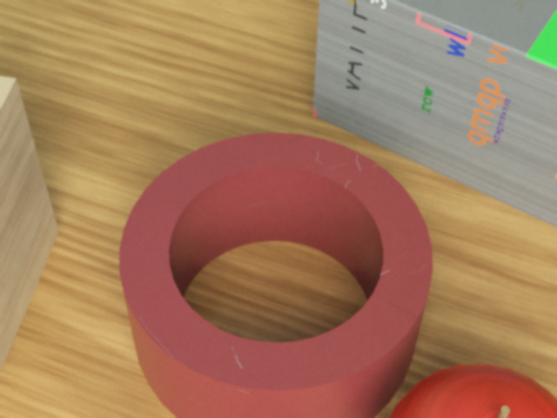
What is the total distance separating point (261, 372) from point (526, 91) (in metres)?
0.149

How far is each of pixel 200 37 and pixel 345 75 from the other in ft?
0.316

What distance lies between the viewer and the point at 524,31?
14.38 inches

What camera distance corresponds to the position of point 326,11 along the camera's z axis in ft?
1.307

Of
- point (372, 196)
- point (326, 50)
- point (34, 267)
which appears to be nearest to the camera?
point (372, 196)

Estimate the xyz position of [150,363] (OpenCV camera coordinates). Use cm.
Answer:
(-4.5, 5.4, 34.4)

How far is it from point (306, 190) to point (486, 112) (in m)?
0.079

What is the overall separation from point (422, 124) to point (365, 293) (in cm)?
7.8

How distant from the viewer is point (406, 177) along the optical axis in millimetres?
429

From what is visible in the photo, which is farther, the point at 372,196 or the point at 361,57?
the point at 361,57

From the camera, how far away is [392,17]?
38.1 cm

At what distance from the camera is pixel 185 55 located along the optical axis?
0.475 m

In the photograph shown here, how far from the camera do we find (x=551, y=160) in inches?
15.25

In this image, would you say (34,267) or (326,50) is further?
(326,50)

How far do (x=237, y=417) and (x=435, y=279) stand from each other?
11.0 centimetres

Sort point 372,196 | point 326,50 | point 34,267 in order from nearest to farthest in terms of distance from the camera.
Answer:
point 372,196, point 34,267, point 326,50

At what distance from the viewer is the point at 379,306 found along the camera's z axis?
0.332m

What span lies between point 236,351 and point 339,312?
76mm

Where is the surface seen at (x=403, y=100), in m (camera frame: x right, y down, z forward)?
(0.052, -0.045, 0.410)

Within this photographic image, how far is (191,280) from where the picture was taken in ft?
1.290

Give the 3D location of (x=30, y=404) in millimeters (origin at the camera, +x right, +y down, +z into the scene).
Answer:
(-91, 72, 361)

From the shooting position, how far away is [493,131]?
0.394 metres
